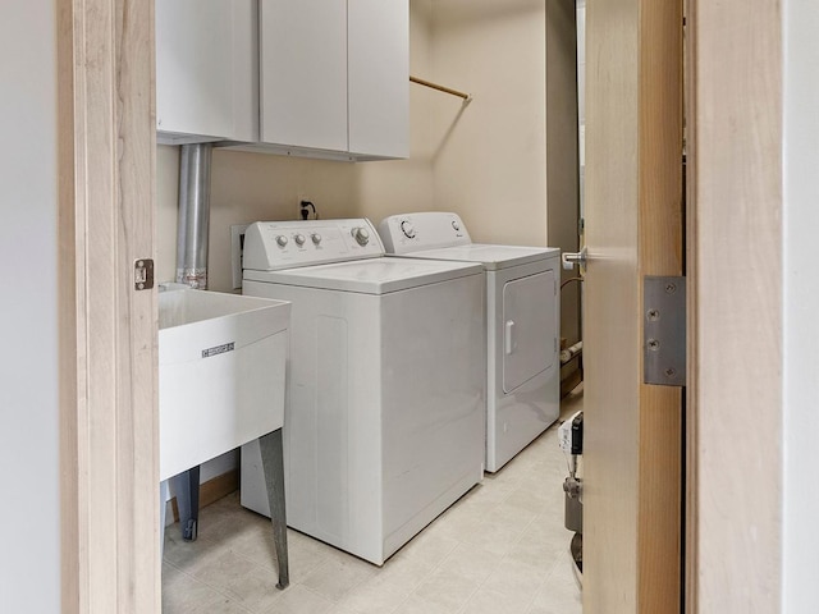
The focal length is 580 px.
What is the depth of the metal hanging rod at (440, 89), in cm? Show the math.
Edge pixels: (409, 77), (471, 99)
Actual span ~ 38.0 cm
Span in the image = sqrt((471 - 409)**2 + (99 - 77)**2) = 66 px
Distance = focal length * actual span / span in the image = 580 * 38.0 / 66 = 333.9 cm
